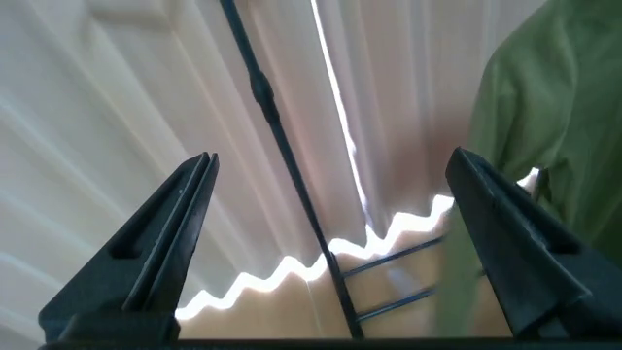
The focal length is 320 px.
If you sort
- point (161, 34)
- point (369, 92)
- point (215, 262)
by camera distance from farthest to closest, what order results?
point (215, 262) > point (369, 92) > point (161, 34)

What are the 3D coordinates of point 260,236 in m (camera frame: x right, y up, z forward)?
(-0.158, -0.207, 1.083)

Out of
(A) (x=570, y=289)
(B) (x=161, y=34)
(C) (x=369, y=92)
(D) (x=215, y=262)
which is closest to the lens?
(A) (x=570, y=289)

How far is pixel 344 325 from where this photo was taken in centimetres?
103.8

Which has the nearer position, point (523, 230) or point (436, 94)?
point (523, 230)

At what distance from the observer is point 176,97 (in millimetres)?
703

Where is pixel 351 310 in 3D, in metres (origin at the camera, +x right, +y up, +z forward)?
(0.140, -0.437, 1.036)

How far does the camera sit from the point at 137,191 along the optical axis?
83.8 centimetres

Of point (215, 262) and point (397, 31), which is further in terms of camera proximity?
point (215, 262)

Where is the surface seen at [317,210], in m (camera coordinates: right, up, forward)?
(0.032, -0.121, 1.108)

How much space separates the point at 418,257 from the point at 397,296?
15.9 cm

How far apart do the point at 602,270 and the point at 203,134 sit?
0.77 meters

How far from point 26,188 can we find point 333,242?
0.93 meters

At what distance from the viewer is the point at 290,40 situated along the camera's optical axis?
2.332 feet

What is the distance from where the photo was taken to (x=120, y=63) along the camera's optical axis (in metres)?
0.62

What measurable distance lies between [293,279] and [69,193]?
0.76 m

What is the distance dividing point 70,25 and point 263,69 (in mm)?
368

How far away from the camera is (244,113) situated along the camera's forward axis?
0.77 m

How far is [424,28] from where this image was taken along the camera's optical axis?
0.76 m

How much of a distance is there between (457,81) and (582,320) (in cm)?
89.8

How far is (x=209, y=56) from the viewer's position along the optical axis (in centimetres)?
67.6

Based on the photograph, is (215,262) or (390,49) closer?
(390,49)

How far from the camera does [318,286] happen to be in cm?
115.8
